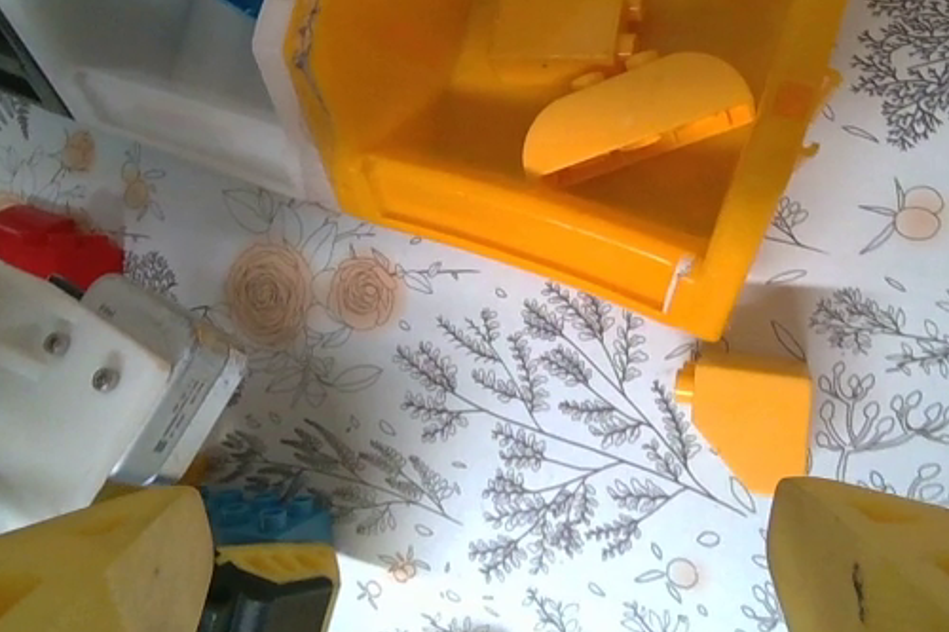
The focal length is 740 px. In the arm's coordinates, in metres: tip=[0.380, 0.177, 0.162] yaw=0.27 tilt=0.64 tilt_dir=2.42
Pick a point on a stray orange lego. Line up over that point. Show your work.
Stray orange lego: pixel (750, 414)
Where the gripper would land: (663, 383)
Error right in the image ≈ 0.026 m
Error up in the image ≈ -0.004 m
Image right, in the arm's axes = (cos(yaw), sin(yaw)) = (cos(0.27), sin(0.27)) = (0.964, 0.267)
Image up, in the arm's axes = (-sin(yaw), cos(yaw)) = (-0.267, 0.964)
Move = error right × image right + error up × image up = 0.026 × (0.964, 0.267) + (-0.004) × (-0.267, 0.964) = (0.026, 0.003) m
Goal = tip + move = (0.380, 0.177) + (0.026, 0.003) = (0.406, 0.180) m
Distance to move = √(0.026² + 0.003²) = 0.026 m
Already lined up (within 0.02 m)? 0.026 ≥ 0.02, so no
